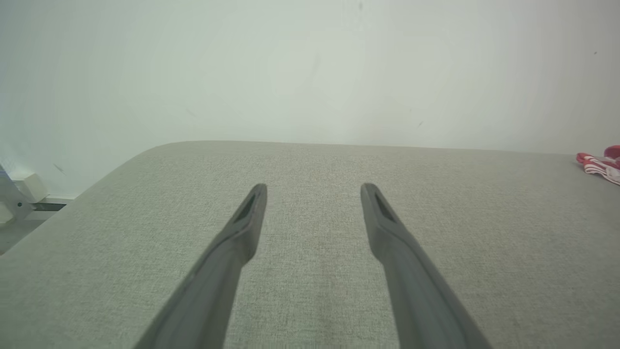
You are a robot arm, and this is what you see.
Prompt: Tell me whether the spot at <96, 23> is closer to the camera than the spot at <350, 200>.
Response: No

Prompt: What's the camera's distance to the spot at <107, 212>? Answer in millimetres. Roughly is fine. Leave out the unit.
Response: 274

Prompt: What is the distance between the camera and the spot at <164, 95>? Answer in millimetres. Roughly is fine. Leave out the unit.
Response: 575

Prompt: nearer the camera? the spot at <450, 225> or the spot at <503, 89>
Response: spot at <450, 225>

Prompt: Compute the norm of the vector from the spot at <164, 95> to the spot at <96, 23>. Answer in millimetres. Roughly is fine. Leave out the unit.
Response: 205

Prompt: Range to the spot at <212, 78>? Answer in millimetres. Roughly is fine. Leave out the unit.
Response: 554

